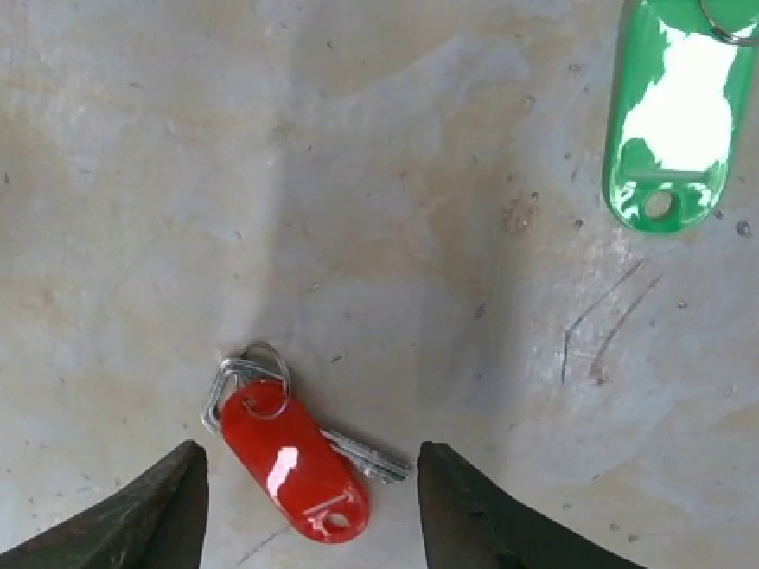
1. If you nudge a selection box from the green key at (685, 82) to the red key at (312, 483) on this image using arrow keys, do you press left or right?
left
2. To back off from the green key at (685, 82), should the gripper head right or left in the camera's view?
left
